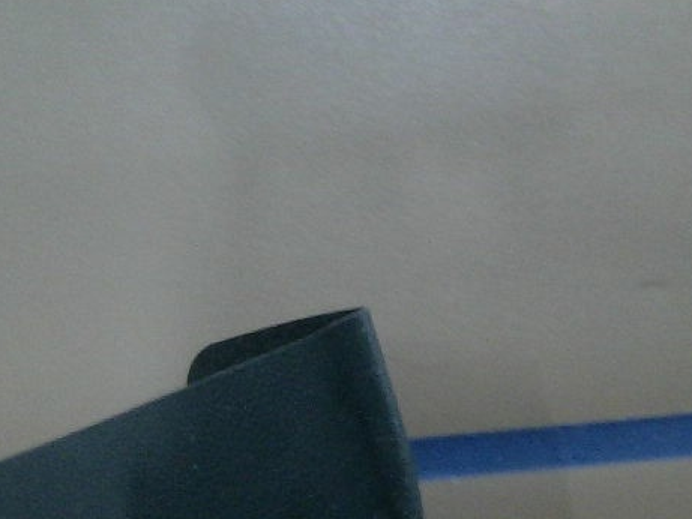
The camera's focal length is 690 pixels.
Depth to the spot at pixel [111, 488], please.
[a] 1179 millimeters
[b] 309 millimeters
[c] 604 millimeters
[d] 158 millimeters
[d] 158 millimeters
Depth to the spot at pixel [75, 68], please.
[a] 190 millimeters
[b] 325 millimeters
[a] 190 millimeters
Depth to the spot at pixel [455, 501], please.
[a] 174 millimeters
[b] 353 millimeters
[a] 174 millimeters
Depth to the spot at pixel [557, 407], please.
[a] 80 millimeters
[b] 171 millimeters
[b] 171 millimeters
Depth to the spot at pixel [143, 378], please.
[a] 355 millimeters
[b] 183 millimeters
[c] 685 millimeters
[b] 183 millimeters
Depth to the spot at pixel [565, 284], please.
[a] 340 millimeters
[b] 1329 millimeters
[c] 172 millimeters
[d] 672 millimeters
[c] 172 millimeters
